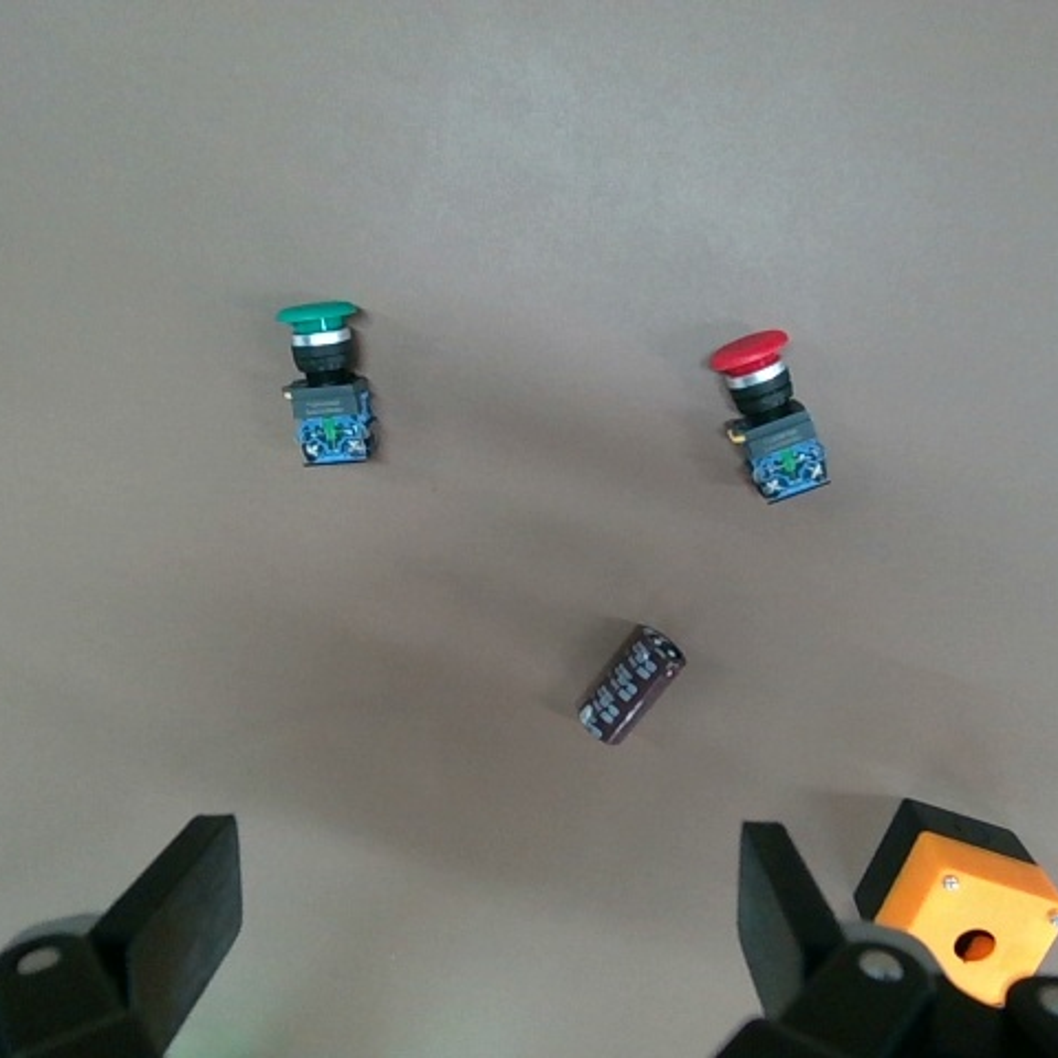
Prompt: Give an estimate of the overall length of the dark striped cylinder. (Unit: millimeters)
Response: 67 millimeters

Prompt: narrower than 20 millimeters, the dark striped cylinder? Reply YES or NO.
Response: NO

Prompt: Work out how far the green button at (322, 391) is from the dark striped cylinder at (631, 679). (Unit: millimeters)
Response: 218 millimeters

Prompt: At what distance from the camera does the green button appear, in millimeters?
Response: 419 millimeters

Prompt: Say the depth of the dark striped cylinder. (Unit: millimeters)
Response: 457 millimeters

